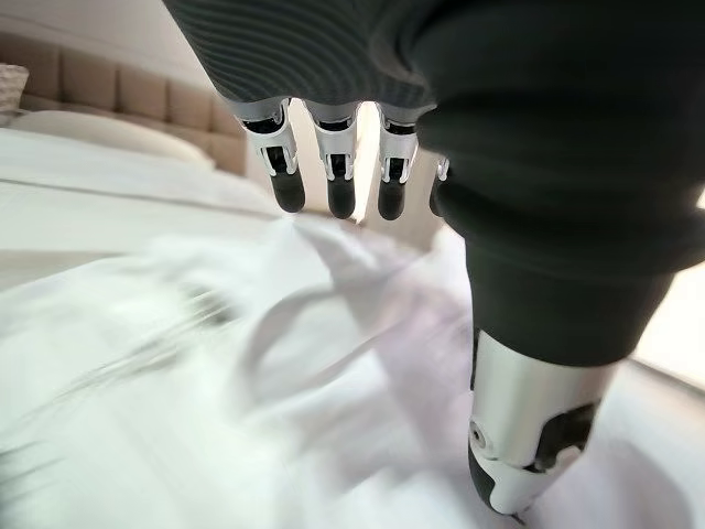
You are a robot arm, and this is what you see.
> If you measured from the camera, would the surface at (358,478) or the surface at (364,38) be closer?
The surface at (364,38)
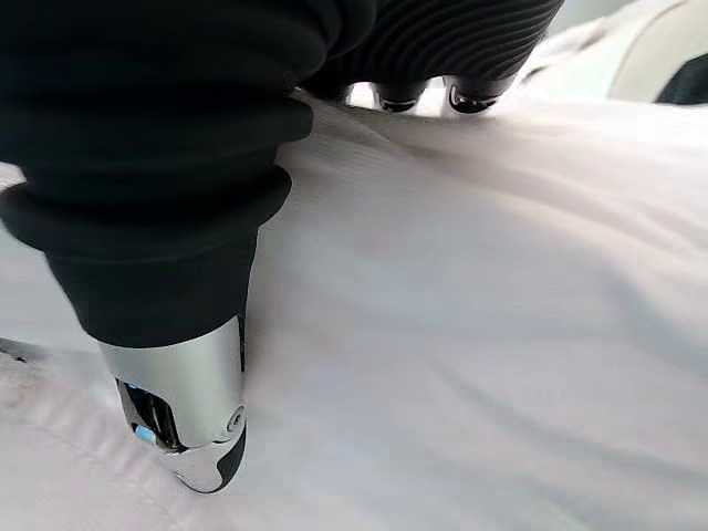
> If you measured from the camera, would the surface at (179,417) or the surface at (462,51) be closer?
The surface at (462,51)
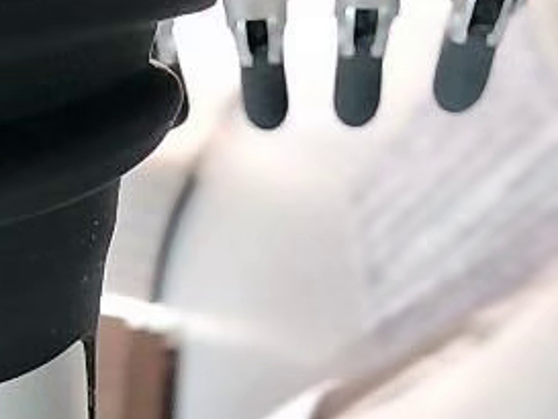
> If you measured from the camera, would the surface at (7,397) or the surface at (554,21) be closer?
The surface at (7,397)
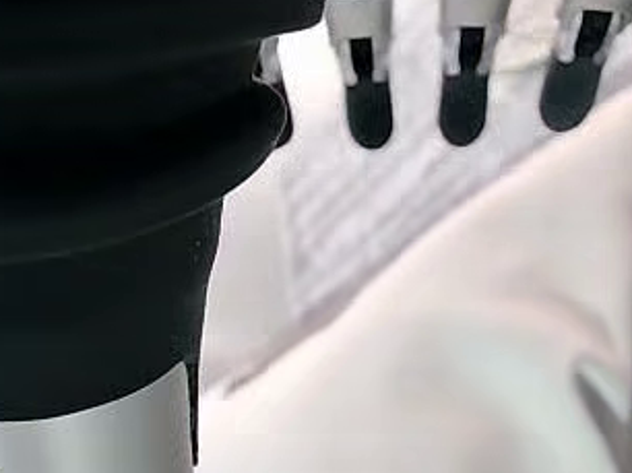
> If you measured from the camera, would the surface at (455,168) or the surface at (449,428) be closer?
The surface at (449,428)
